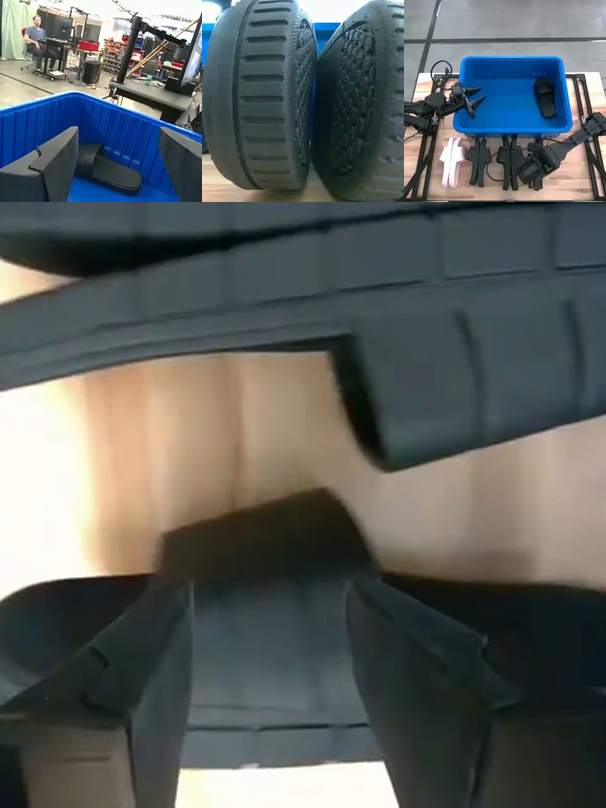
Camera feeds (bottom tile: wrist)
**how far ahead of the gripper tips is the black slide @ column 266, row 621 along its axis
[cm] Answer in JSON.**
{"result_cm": 4.6}

